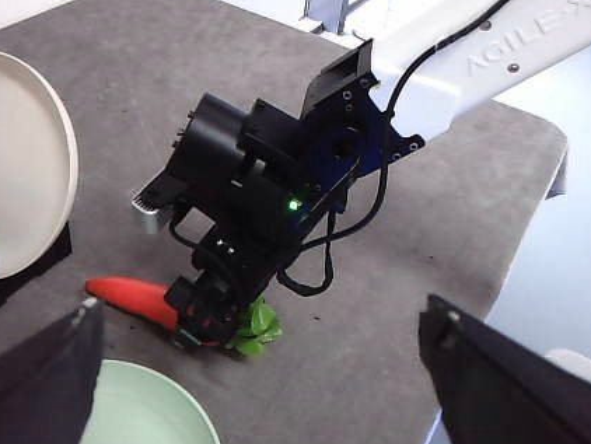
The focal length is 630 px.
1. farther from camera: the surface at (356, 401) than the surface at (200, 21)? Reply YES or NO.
NO.
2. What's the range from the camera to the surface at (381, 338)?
The estimated depth of the surface at (381, 338) from the camera is 58.8 centimetres.
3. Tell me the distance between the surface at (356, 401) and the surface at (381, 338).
The surface at (381, 338) lies at a distance from the surface at (356, 401) of about 7.3 centimetres.
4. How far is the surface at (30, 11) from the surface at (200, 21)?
As the crow flies, the surface at (30, 11) to the surface at (200, 21) is 27.5 centimetres.
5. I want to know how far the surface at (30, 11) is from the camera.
From the viewpoint of this photo, the surface at (30, 11) is 99.7 centimetres away.
